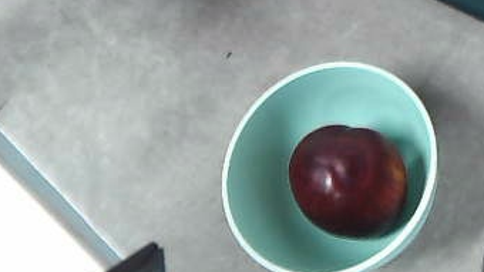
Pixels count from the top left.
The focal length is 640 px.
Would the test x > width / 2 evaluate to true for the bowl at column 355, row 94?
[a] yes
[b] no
a
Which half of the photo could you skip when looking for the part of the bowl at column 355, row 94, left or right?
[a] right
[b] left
b
